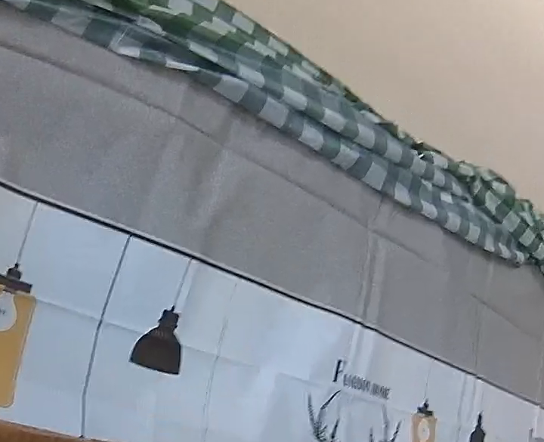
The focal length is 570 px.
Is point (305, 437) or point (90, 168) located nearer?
point (90, 168)

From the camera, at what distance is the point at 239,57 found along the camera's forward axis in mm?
612

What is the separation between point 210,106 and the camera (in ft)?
1.965

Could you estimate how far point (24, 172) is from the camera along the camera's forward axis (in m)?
0.489

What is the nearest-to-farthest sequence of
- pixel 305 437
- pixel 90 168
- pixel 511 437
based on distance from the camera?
pixel 90 168, pixel 305 437, pixel 511 437

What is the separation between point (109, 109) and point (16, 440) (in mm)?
356

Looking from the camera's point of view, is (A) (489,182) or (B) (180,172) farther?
(A) (489,182)

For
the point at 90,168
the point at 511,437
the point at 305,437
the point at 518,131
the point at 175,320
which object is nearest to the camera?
the point at 90,168

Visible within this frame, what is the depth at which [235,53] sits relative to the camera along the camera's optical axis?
610 mm

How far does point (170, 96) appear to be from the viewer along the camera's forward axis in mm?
570

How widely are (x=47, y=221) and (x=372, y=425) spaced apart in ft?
1.626

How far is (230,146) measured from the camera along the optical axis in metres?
0.618

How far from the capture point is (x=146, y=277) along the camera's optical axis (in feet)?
1.833

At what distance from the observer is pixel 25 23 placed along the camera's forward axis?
47.6 centimetres

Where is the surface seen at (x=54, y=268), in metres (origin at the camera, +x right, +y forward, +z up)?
(-0.206, 0.504, -0.042)

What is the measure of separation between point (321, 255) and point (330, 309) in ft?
0.226

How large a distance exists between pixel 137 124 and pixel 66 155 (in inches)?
3.12

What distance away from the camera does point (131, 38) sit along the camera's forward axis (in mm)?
534

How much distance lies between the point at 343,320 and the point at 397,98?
1.373ft

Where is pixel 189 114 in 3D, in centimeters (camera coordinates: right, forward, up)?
(-8.3, 58.4, 11.3)

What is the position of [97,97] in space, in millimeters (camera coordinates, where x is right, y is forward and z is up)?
(-165, 525, 126)

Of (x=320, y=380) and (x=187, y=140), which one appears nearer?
(x=187, y=140)

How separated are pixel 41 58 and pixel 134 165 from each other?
0.468 feet
